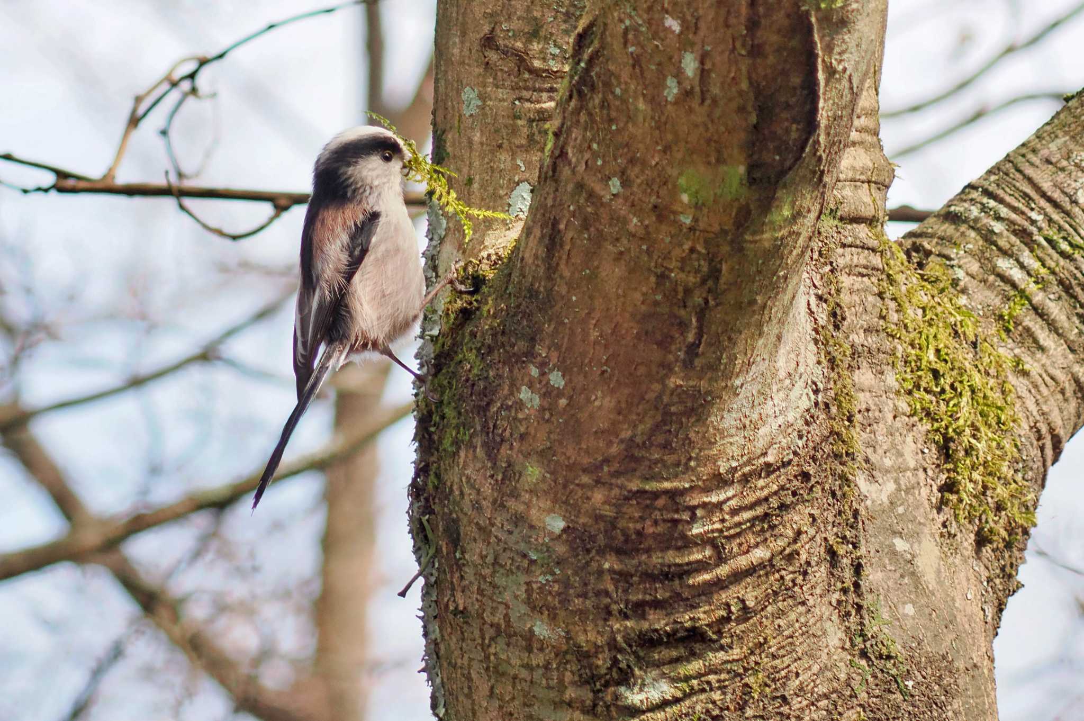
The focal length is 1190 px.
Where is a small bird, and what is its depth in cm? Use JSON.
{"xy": [353, 266], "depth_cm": 42.6}
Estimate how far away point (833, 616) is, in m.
0.274
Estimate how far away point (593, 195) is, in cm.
24.1
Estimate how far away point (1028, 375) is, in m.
0.323
